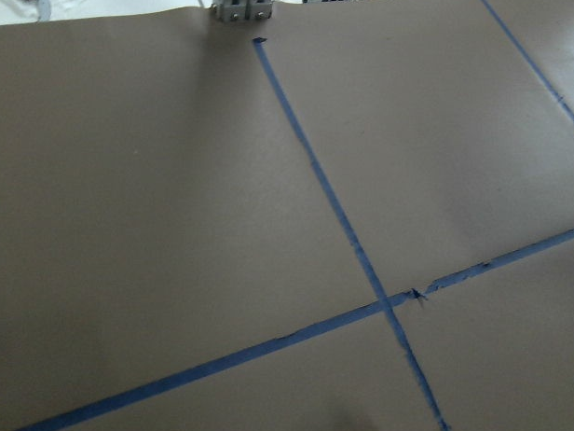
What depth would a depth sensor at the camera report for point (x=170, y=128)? approximately 43.9 centimetres
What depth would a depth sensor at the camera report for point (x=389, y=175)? approximately 47.4 centimetres
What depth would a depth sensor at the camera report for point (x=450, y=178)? approximately 49.3 centimetres
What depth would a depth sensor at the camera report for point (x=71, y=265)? approximately 35.8 centimetres
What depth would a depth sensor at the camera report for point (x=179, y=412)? approximately 32.8 centimetres
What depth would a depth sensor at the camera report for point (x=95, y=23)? approximately 47.9 centimetres
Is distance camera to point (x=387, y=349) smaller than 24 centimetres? no
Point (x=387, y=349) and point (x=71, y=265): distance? approximately 27.9 centimetres
